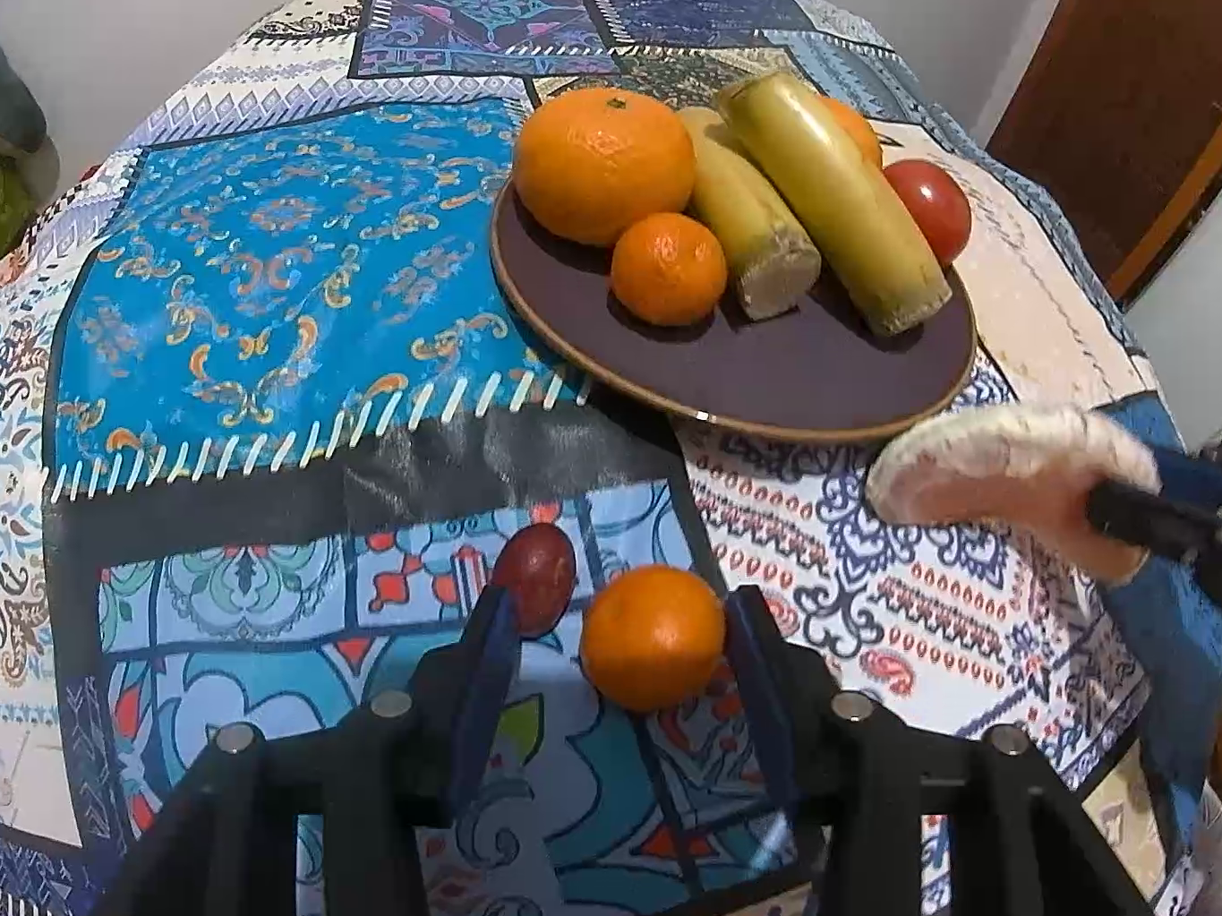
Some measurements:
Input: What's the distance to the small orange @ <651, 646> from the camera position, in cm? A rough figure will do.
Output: The camera is 11 cm from the small orange @ <651, 646>.
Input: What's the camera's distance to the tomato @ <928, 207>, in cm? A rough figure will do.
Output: Somewhere near 18 cm.
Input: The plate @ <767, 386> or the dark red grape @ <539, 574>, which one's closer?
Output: The dark red grape, I think.
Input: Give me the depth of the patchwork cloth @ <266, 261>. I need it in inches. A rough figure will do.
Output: Somewhere near 7 in.
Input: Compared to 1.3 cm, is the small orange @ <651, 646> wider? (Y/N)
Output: Y.
